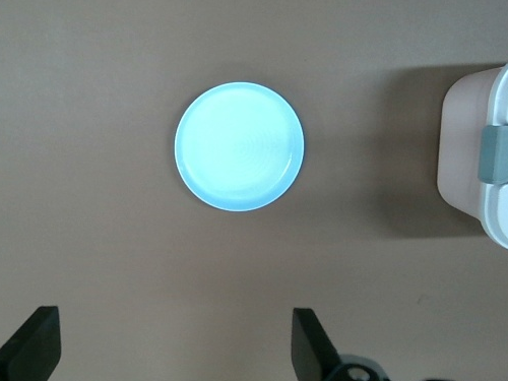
From the gripper's perspective, how far above or below its aim is the blue plate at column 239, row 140, in centimetres? 8.5 cm up
Is the blue plate beyond where the jaws end up after a 60 cm advance along their pointing direction? (Y/N) N
For alignment with the blue plate, would you move the gripper left or right? right
